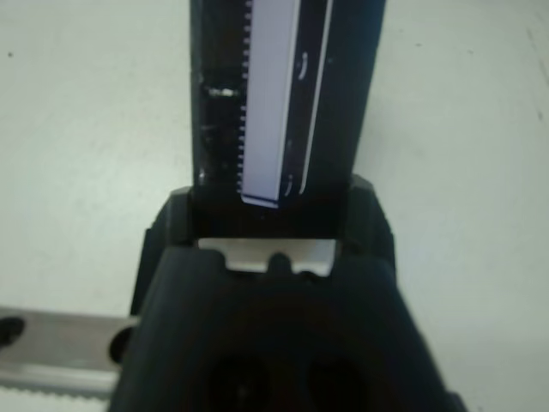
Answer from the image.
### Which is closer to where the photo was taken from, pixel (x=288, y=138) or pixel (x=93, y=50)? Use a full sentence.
Of pixel (x=288, y=138) and pixel (x=93, y=50), the lower depth value goes to pixel (x=288, y=138).

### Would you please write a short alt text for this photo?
A dark gripper reaches toward a black object with a pale strip, above a light surface with a metal bar at the lower left.

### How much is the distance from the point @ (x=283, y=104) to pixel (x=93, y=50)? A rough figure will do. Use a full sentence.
A straight line from the point @ (x=283, y=104) to pixel (x=93, y=50) would be 13 cm long.

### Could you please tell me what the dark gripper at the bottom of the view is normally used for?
It is normally used for grasping and holding objects so they can be moved.

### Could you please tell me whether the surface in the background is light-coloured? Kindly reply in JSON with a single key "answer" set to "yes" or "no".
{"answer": "yes"}

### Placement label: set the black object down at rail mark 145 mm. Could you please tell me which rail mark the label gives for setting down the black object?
The label gives the rail mark as 145 mm.

